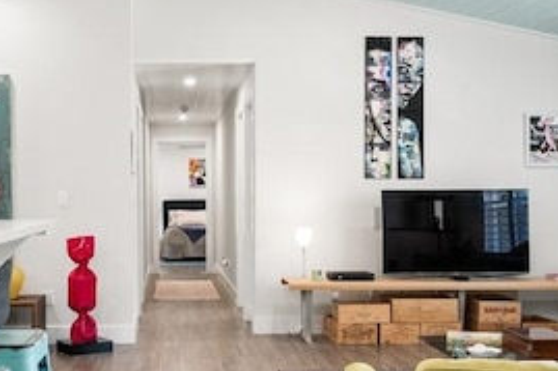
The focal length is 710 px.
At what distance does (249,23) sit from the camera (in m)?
6.28

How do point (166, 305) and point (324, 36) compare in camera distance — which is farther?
point (166, 305)

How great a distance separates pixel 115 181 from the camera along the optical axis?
224 inches

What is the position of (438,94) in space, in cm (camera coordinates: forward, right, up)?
(660, 137, 81)

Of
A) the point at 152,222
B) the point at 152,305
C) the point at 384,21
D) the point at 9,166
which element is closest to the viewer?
the point at 9,166

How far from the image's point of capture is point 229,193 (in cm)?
897

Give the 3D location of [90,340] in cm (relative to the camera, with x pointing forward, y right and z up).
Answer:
(527, -145, -119)

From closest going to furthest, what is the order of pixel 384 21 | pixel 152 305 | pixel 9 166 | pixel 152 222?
pixel 9 166, pixel 384 21, pixel 152 305, pixel 152 222

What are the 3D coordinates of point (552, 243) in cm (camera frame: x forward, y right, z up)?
(676, 239, -52)

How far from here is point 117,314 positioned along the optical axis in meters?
5.63

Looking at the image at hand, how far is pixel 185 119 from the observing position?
10.8 meters

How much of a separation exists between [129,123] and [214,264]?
18.4ft

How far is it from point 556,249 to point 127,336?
3.89 meters

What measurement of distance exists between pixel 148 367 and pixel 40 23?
9.59 ft

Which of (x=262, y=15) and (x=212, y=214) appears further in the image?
(x=212, y=214)

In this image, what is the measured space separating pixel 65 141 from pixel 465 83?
3560 mm

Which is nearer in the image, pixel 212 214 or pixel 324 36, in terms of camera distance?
pixel 324 36

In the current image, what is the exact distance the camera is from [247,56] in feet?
20.7

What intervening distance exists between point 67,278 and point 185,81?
2.71m

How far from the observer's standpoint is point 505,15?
642 cm

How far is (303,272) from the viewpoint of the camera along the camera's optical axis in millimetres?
6286

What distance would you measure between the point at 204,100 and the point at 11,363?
7.20m

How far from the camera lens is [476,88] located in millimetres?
6661
